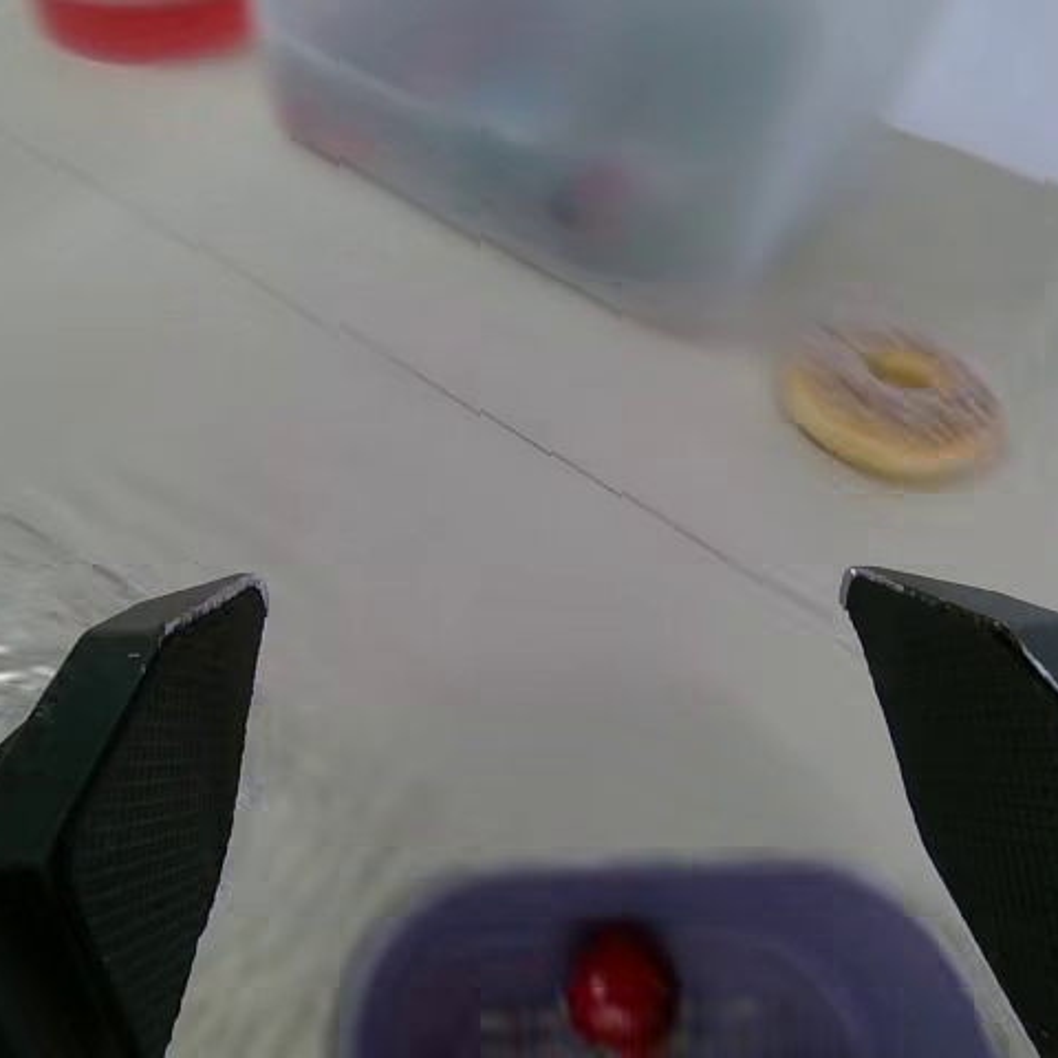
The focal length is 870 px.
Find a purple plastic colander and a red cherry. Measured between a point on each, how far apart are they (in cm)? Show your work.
Purple plastic colander: at (796, 959), depth ≈ 21.4 cm
Red cherry: at (620, 992), depth ≈ 21.9 cm
Offset across the image ≈ 4.5 cm
Depth offset = 21.9 - 21.4 = 0.5 cm
Distance = sqrt(offset across the image^2 + depth offset^2) = sqrt(4.5^2 + 0.5^2) = 4.5 cm
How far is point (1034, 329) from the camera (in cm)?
45.4
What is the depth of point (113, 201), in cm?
50.2
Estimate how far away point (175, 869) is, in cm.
7.2
